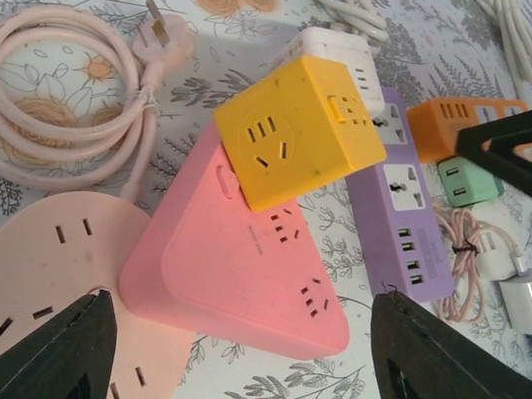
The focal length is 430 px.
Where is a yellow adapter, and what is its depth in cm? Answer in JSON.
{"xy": [300, 138], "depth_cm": 19.7}
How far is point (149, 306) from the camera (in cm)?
17.5
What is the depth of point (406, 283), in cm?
27.5
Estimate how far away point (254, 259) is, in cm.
20.9
